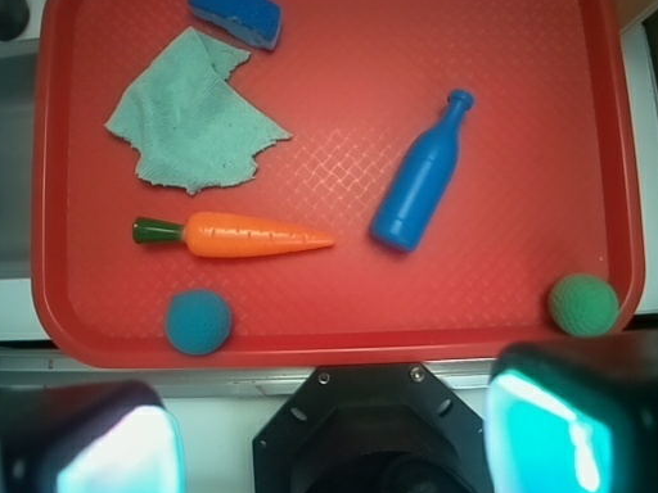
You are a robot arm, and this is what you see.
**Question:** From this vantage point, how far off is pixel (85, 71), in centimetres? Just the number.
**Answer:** 31.3

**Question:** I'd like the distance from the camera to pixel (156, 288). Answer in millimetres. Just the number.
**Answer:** 296

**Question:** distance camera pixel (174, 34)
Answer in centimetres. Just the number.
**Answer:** 31.5

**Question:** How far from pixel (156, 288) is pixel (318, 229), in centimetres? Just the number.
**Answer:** 12.1

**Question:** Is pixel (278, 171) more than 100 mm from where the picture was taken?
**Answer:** Yes

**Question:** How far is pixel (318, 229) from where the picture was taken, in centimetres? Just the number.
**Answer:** 30.0

